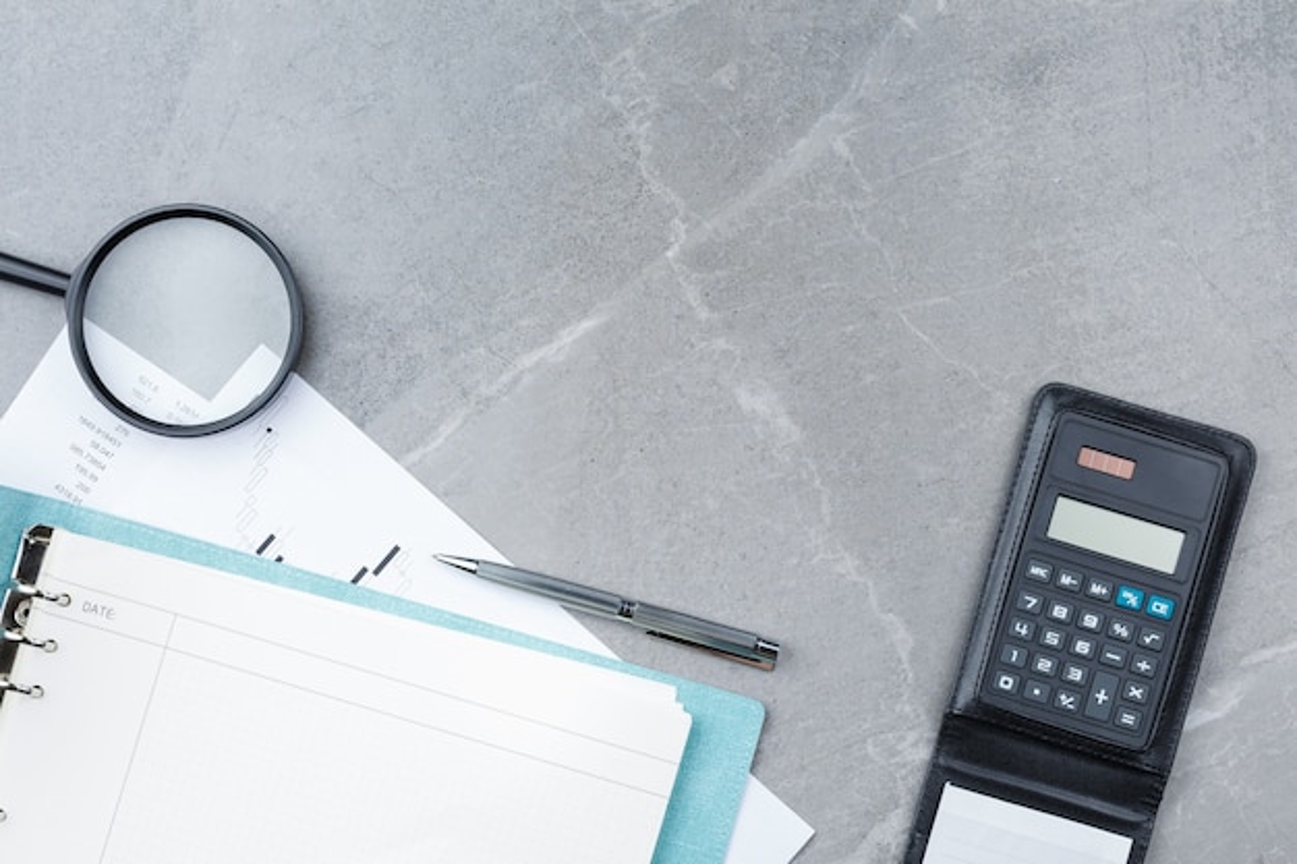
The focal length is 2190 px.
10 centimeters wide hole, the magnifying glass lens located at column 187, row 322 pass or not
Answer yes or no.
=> yes
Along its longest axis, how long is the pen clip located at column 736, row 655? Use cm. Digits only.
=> 5.3
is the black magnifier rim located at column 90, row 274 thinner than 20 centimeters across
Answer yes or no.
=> yes
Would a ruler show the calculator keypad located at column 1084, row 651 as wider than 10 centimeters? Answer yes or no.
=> no
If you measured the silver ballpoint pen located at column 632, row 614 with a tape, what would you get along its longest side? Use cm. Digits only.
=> 14.0
